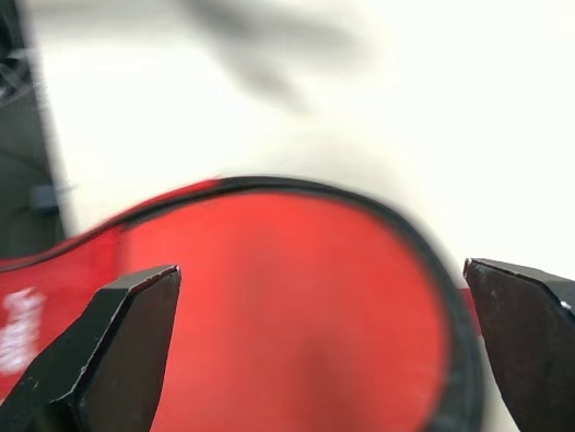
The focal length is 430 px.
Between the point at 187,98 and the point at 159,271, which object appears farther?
the point at 187,98

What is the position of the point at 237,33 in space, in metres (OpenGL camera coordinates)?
(-0.035, 0.128, -0.305)

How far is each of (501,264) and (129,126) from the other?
8.51 inches

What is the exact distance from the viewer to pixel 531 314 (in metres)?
0.078

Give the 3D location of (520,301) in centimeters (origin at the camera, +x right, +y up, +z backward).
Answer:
(4.4, -1.6, -8.1)

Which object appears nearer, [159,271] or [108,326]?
[108,326]

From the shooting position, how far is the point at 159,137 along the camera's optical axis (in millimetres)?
244

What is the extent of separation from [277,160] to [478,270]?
0.509 feet

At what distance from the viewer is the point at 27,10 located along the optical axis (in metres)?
0.306

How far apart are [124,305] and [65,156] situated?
0.192 meters

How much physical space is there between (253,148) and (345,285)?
9.9cm

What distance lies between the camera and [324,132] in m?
0.254

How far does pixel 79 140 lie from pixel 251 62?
0.394ft

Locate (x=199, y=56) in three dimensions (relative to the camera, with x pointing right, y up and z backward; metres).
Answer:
(-0.058, 0.106, -0.287)

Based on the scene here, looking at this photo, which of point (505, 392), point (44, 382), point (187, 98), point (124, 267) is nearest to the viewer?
point (44, 382)

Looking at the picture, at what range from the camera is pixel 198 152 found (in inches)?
9.43

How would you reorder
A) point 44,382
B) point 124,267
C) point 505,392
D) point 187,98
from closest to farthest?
point 44,382 < point 505,392 < point 124,267 < point 187,98

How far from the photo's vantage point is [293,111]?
26.4cm

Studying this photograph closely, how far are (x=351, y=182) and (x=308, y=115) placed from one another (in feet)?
0.186

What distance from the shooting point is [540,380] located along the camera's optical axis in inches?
2.93

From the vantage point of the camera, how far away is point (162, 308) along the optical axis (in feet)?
0.294

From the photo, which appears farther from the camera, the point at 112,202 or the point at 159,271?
the point at 112,202

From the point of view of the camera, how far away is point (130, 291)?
0.246ft
